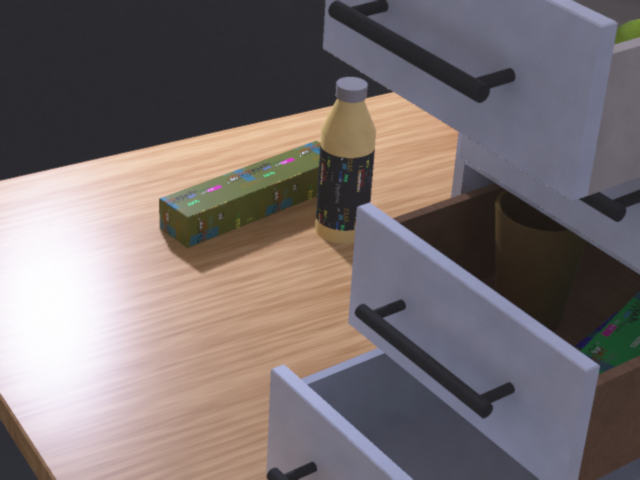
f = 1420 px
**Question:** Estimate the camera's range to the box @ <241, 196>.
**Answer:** 1.42 m.

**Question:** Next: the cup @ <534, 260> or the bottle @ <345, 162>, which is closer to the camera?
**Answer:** The cup.

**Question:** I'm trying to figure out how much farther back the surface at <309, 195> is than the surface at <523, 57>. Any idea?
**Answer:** 0.71 m.

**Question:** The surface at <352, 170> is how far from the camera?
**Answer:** 1.38 m.

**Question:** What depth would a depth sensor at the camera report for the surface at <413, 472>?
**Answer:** 1.11 m.

